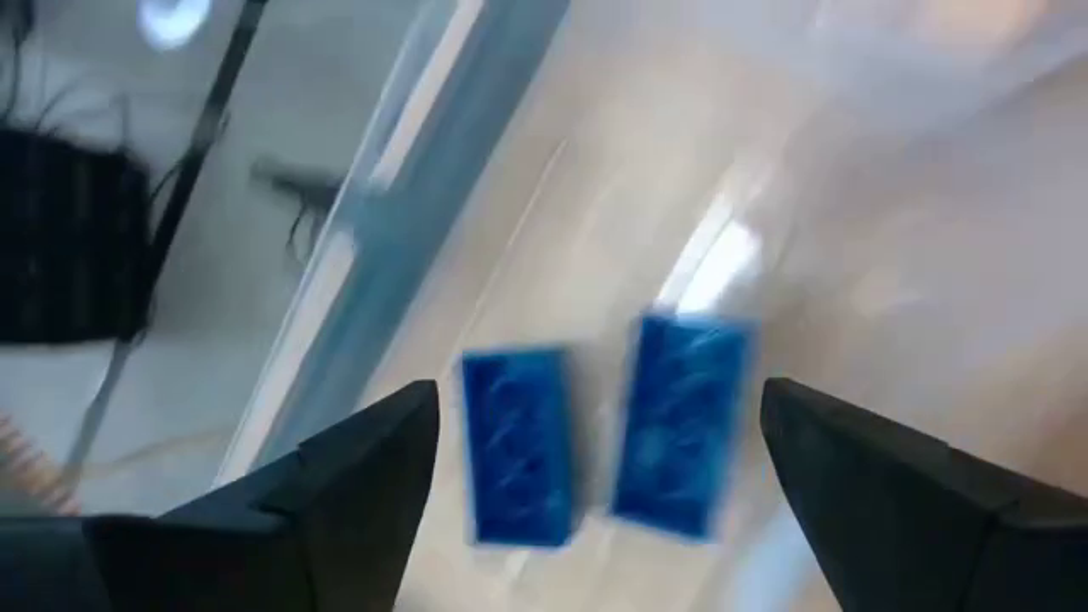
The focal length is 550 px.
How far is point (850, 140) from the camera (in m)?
0.166
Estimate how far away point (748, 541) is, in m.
0.178
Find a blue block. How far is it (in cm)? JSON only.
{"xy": [515, 381], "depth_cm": 17.7}
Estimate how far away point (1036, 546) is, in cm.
5.3
